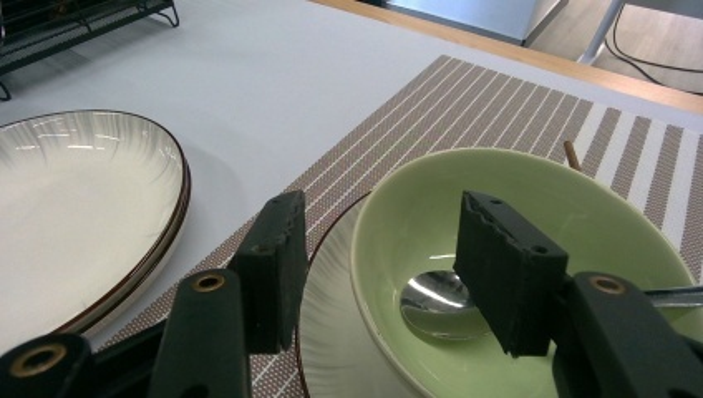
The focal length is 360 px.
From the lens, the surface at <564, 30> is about 1817 millimeters away.
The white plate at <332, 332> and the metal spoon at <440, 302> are 52 millimeters apart.
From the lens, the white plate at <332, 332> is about 167 millimeters away.
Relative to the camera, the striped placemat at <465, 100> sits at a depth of 325 millimeters.
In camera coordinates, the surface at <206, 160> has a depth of 276 millimeters.
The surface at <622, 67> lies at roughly 1597 millimeters from the camera.
